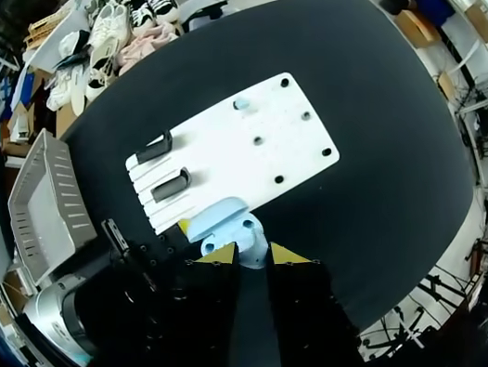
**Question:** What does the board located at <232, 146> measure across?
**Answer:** About 160 mm

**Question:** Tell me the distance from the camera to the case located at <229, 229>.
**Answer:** About 133 mm

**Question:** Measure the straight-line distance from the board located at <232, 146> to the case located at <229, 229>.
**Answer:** About 157 mm

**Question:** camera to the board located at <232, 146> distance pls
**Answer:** About 270 mm

